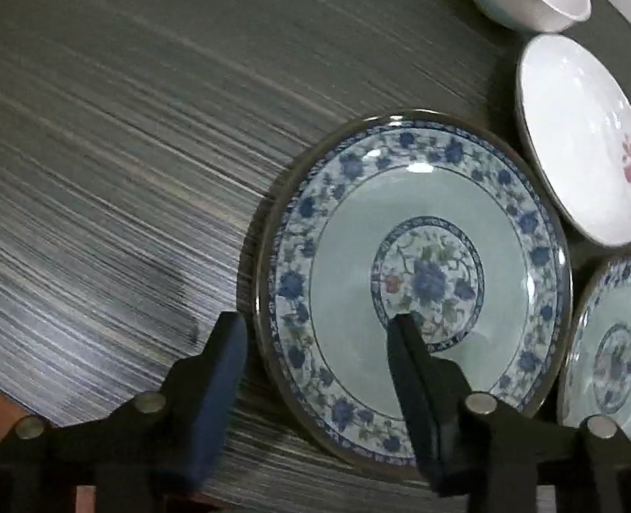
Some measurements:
The camera depth at pixel x=46, y=485 is 57 millimeters.
Measured from the camera, pixel x=542, y=82 is 266 millimeters away.
As the crow flies, pixel x=542, y=82 to pixel x=341, y=155 is 188 millimeters.
The z-distance from the camera to pixel x=238, y=26 is 220 millimeters.
Pixel x=256, y=29 appears at a camera distance of 223 millimeters.
As the crow flies, pixel x=261, y=189 to pixel x=256, y=29 is 101 millimeters.
The estimated depth of pixel x=261, y=189 from the camera is 214 millimeters.
Pixel x=341, y=155 sits 210 millimeters from the camera.
